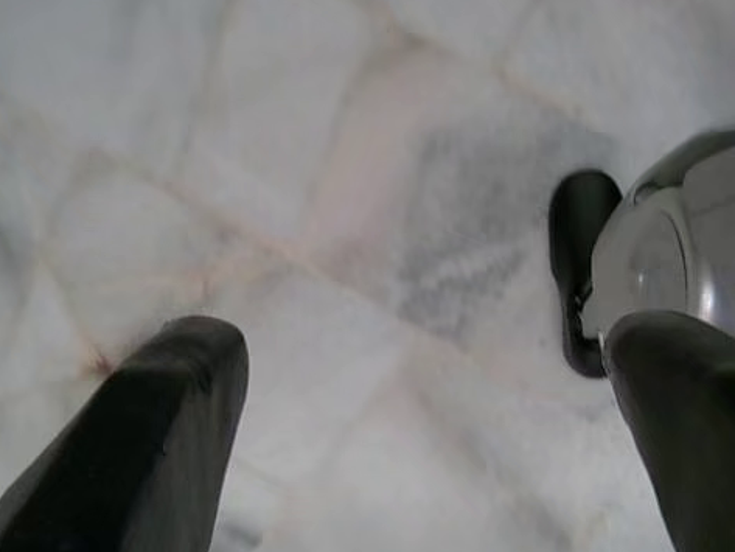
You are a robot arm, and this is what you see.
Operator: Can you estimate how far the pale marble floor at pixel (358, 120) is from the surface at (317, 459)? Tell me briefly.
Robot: roughly 0.35 m
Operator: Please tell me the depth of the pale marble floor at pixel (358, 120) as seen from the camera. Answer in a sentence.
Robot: It's roughly 0.61 m from the lens.
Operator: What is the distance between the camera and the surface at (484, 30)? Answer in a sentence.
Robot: It's 0.58 m away.
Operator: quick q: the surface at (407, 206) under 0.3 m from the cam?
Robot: no
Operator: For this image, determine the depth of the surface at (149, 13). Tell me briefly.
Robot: 0.65 m, roughly.
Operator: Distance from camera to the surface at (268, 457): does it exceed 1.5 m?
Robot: no
